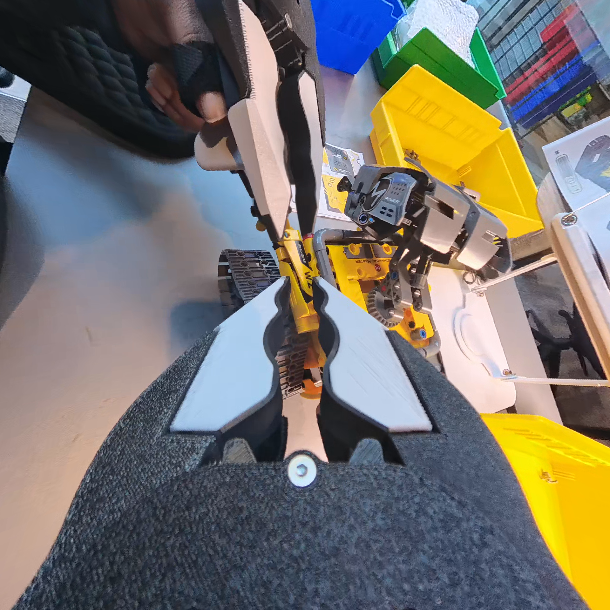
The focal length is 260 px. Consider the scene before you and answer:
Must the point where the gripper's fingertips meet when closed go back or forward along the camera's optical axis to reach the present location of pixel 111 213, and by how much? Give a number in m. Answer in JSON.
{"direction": "forward", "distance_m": 0.056}

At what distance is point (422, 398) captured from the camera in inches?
2.78

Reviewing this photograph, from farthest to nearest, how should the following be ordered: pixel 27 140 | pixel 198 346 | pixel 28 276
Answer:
pixel 27 140
pixel 28 276
pixel 198 346

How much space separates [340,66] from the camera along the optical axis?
436 mm

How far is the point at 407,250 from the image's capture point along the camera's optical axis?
0.474ft

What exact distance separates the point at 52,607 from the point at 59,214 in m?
0.241

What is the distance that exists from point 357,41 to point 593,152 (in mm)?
360

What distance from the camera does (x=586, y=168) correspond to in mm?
267

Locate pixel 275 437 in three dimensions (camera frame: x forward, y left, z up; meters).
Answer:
(0.212, 0.025, -0.110)

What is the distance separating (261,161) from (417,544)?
0.146m

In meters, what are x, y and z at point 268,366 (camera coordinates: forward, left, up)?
(0.080, 0.011, -0.019)

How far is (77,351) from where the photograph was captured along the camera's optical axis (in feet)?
0.573

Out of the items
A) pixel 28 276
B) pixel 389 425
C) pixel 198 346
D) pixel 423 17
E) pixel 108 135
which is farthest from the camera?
pixel 423 17

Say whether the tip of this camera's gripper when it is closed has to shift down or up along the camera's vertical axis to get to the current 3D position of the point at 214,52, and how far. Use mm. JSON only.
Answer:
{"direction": "up", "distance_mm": 106}

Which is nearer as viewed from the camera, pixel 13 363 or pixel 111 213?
pixel 13 363

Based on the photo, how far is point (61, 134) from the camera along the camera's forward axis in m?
0.208

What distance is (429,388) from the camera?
73mm

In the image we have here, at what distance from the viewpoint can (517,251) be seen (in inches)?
86.42

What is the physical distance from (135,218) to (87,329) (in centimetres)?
9.8

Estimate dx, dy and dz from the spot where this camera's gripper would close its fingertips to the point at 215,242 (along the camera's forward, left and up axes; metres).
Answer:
(0.093, 0.086, 0.045)

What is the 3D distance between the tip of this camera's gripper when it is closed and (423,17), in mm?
656

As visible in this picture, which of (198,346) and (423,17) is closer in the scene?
(198,346)

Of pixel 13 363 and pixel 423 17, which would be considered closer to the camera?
pixel 13 363

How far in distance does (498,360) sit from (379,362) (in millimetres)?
445

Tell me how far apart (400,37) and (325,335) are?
2.264 feet

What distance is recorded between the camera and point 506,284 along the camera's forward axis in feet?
1.706

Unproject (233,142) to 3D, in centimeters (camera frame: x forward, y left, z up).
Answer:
(14.0, 3.9, 8.9)
